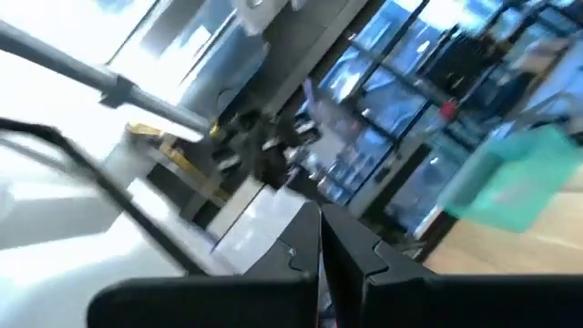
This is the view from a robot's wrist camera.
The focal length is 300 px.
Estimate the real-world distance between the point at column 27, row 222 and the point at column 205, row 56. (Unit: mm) 2474mm
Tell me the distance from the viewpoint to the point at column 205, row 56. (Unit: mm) 3416mm
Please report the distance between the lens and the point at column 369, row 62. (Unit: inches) 151.4in
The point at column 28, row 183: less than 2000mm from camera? No
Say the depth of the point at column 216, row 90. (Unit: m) 3.712m
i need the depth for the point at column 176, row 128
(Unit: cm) 304.3cm
